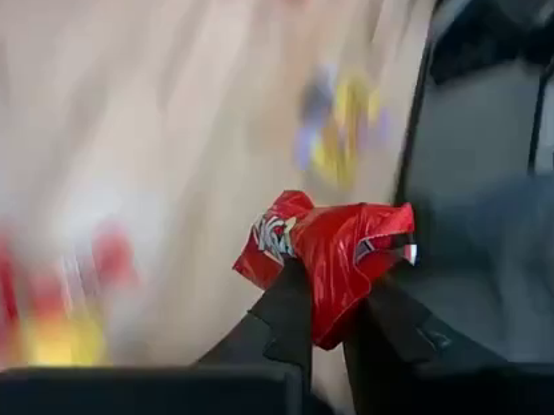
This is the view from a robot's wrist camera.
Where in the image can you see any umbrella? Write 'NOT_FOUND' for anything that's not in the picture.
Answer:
NOT_FOUND
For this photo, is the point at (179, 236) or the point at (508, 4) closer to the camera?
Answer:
The point at (179, 236).
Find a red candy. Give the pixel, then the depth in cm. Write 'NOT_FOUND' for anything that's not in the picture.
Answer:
(326, 257), 9.1 cm
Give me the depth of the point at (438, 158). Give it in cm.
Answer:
65.5 cm.
